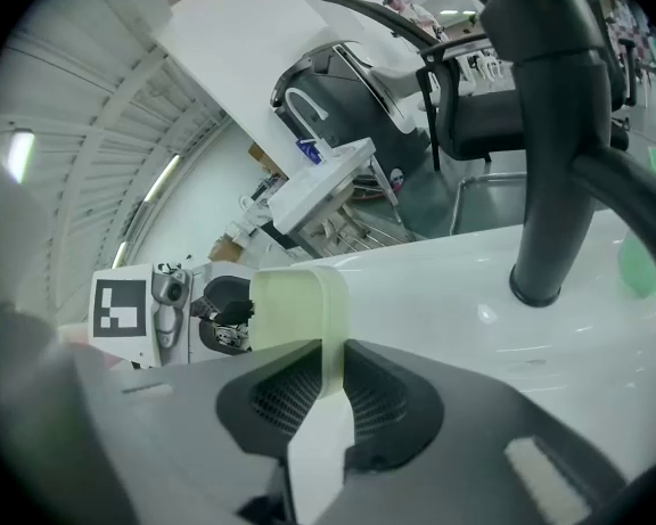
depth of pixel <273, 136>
approx. 109.9 cm
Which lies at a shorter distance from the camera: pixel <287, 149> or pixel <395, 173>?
pixel <395, 173>
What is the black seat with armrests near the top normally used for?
Sitting at a desk
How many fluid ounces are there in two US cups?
16 fluid ounces
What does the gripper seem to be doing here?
It seems to be gripping a pale green container by its edge.
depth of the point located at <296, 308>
approx. 12.9 cm
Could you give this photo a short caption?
Gripper at work in a bright workshop
